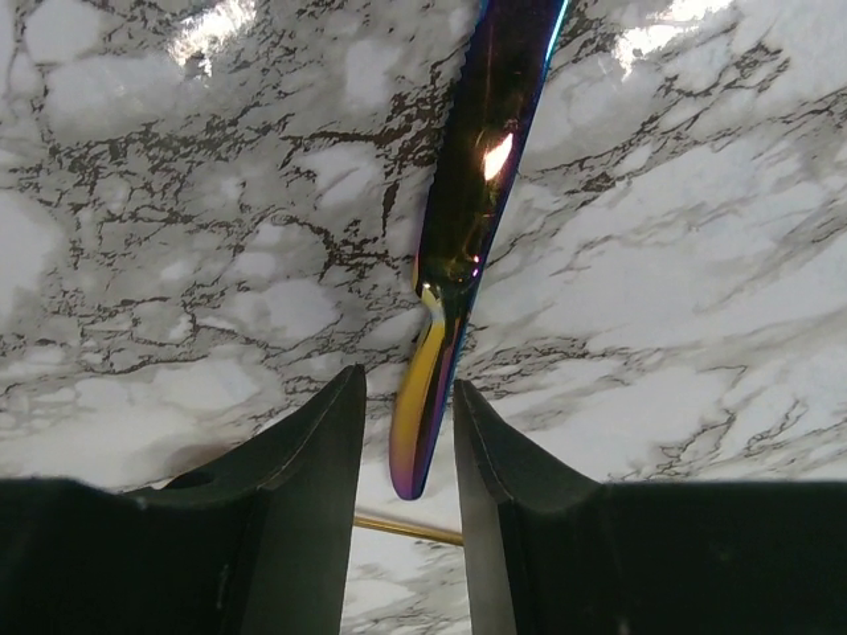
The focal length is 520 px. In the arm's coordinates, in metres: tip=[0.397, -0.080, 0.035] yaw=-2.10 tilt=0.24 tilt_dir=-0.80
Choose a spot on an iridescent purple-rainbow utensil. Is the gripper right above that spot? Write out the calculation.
Iridescent purple-rainbow utensil: at (507, 60)
Spot straight below the gripper: (403, 347)
Offset right in the image ~ 0.025 m
Offset up in the image ~ 0.083 m
Image right, in the arm's axes = (cos(yaw), sin(yaw)) = (cos(-2.10), sin(-2.10)) = (-0.505, -0.863)
Image up, in the arm's axes = (-sin(yaw), cos(yaw)) = (0.863, -0.505)
Move = offset right * image right + offset up * image up = 0.025 * (-0.505, -0.863) + 0.083 * (0.863, -0.505) = (0.059, -0.063) m
Goal = tip + move = (0.397, -0.080) + (0.059, -0.063) = (0.456, -0.143) m
Length of the move = sqrt(0.059**2 + (-0.063)**2) = 0.086 m
Lined up (within 0.02 m)? 0.086 >= 0.02, so no
